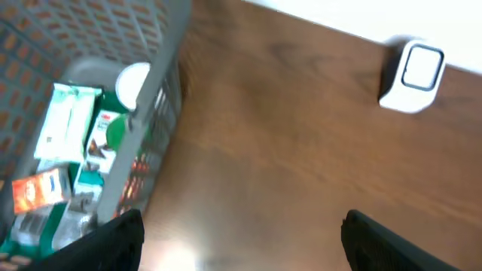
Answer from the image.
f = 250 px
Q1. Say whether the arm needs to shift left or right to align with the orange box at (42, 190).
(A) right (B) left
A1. B

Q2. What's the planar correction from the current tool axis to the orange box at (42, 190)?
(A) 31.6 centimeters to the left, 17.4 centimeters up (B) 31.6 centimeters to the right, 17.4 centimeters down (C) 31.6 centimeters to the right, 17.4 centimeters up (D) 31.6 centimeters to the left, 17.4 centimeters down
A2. D

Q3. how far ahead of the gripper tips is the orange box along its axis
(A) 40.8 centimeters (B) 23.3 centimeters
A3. B

